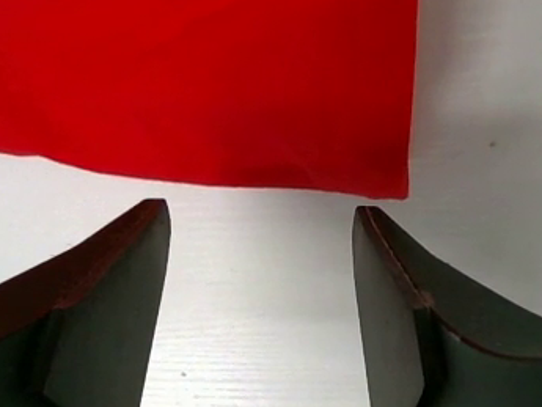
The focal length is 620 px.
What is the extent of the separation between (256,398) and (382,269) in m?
0.16

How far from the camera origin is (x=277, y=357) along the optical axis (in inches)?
9.56

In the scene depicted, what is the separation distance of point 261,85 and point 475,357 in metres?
0.12

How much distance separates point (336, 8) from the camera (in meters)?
0.16

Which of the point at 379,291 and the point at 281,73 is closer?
the point at 379,291

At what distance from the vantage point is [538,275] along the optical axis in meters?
0.19

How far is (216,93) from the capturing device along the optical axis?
0.588 feet

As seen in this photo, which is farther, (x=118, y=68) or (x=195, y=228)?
(x=195, y=228)

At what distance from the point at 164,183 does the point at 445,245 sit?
0.10 meters

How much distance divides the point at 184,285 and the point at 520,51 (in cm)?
14.6

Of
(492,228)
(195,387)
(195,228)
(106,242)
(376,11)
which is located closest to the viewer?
(106,242)

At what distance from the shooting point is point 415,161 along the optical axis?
18.1 cm

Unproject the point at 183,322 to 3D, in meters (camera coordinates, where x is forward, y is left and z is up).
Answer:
(0.249, 0.035, -0.047)

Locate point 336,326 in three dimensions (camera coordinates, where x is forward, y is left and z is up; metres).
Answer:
(0.224, -0.024, -0.044)

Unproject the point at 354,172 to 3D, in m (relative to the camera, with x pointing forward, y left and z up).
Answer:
(0.181, -0.025, 0.009)

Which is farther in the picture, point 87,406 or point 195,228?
point 195,228

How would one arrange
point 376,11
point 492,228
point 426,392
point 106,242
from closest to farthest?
point 426,392
point 106,242
point 376,11
point 492,228

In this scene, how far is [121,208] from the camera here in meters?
0.23

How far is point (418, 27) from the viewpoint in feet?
0.52

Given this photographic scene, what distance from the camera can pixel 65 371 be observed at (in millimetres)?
90

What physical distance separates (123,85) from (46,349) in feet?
0.41

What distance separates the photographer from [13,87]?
0.687ft

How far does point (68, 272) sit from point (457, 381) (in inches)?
2.47
